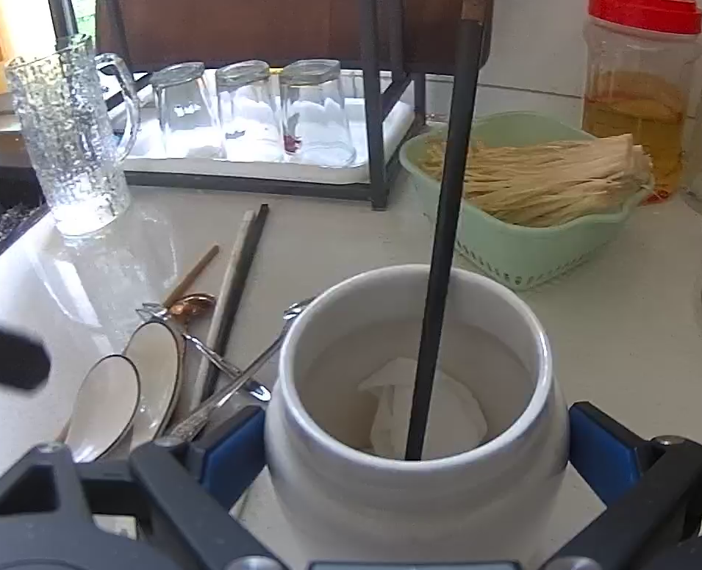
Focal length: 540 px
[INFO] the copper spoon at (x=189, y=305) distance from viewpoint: 33.4 cm.
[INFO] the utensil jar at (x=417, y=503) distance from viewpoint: 9.4 cm.
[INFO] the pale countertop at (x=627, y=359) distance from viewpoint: 26.9 cm.
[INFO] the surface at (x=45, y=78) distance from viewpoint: 34.5 cm.
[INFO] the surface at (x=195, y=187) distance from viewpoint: 45.3 cm.
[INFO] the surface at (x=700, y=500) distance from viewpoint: 7.5 cm.
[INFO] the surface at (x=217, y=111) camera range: 45.5 cm.
